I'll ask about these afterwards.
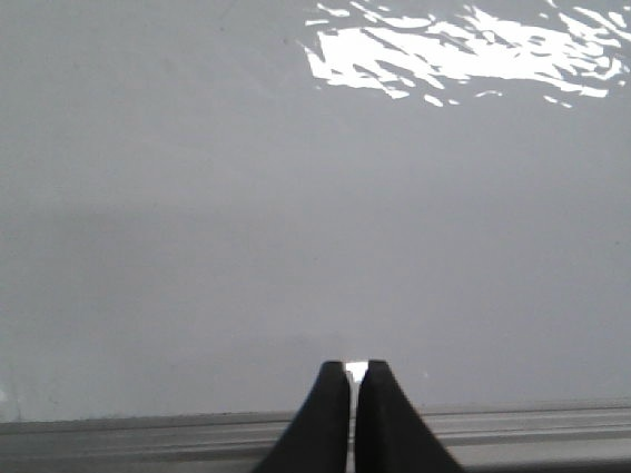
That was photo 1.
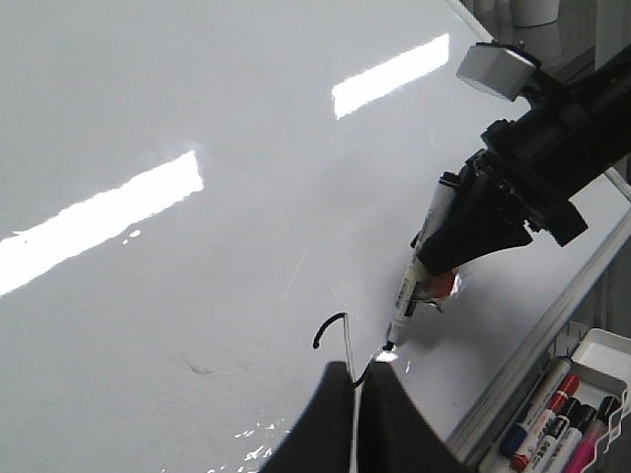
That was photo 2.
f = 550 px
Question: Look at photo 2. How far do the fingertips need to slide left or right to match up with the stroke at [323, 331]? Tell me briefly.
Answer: About 20 millimetres left.

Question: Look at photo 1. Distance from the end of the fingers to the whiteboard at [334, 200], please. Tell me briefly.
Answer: About 70 millimetres straight-line.

